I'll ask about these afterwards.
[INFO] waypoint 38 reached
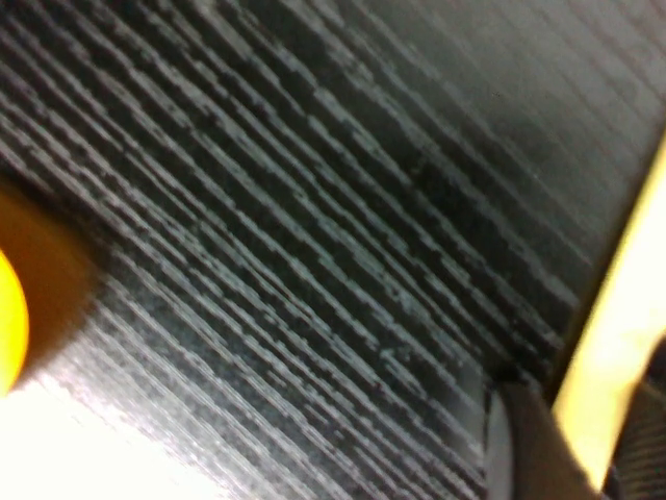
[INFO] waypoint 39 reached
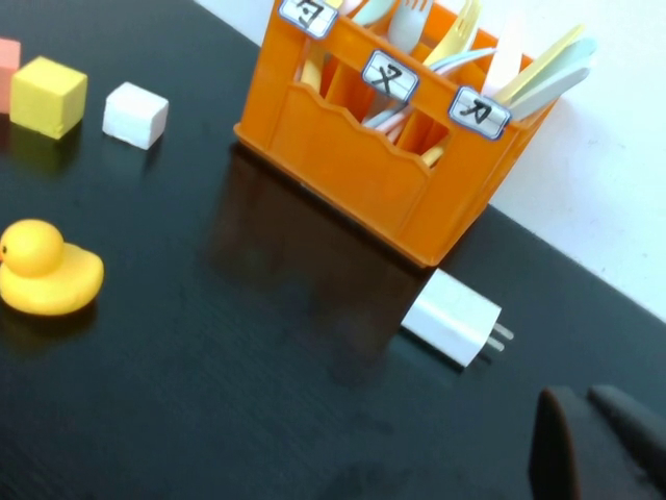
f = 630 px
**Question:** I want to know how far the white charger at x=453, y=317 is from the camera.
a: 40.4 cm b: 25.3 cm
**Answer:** a

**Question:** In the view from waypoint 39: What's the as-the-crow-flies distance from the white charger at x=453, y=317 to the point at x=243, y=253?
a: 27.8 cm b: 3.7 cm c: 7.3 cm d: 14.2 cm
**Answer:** d

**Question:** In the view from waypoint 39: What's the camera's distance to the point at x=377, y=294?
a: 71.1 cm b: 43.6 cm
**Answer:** b

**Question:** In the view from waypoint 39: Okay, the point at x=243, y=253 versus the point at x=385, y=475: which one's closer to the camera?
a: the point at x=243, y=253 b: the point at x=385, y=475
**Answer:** b

